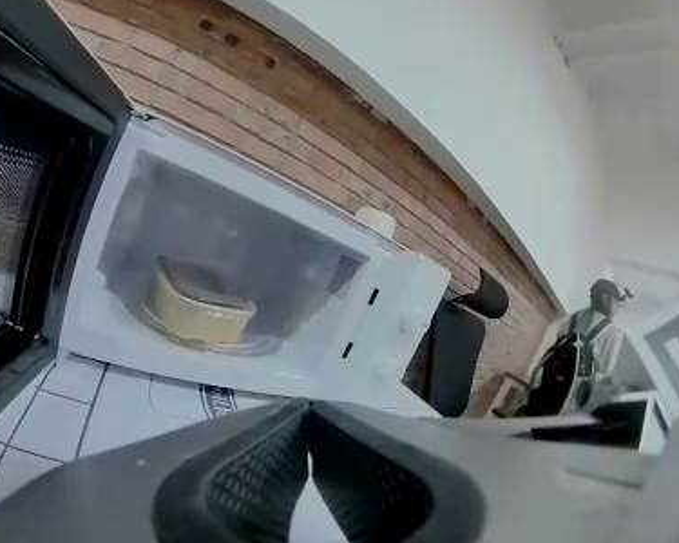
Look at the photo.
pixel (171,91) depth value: 49.8 centimeters
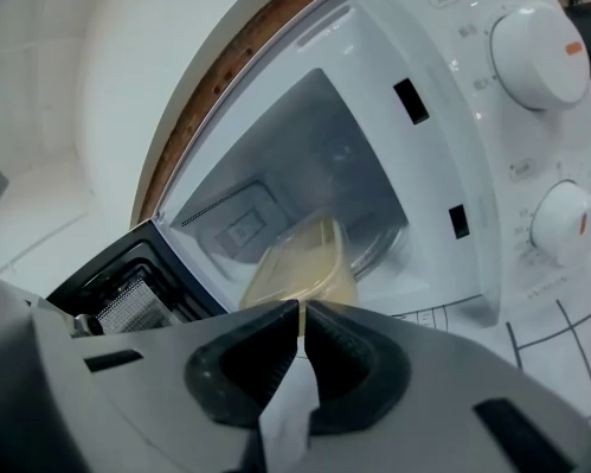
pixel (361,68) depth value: 6.6 centimeters
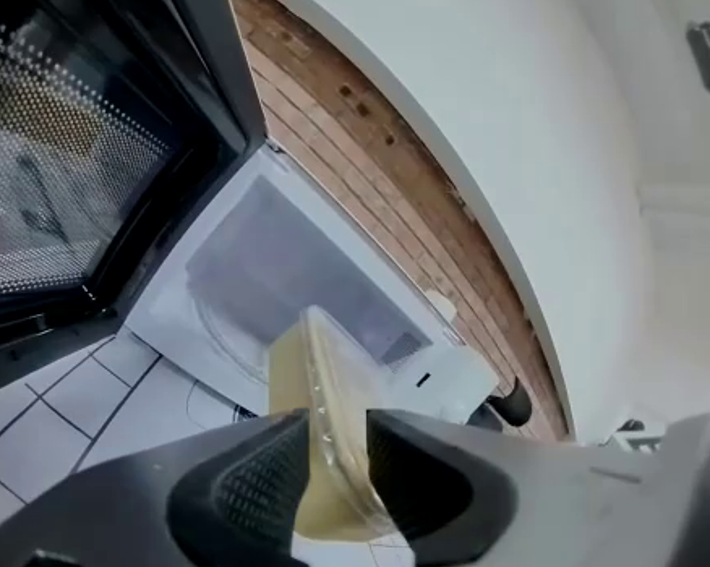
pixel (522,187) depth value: 69.1 centimeters
